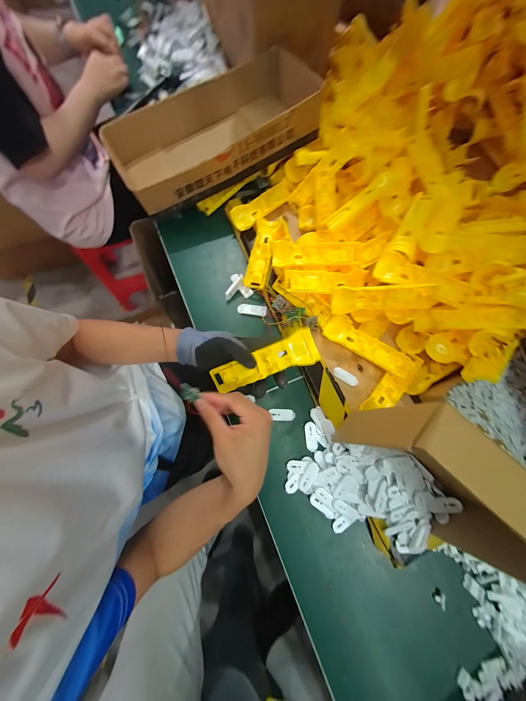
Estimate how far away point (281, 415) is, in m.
0.405
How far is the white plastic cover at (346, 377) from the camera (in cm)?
41.9
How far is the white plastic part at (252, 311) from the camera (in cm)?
45.5
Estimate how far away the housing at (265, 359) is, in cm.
33.3
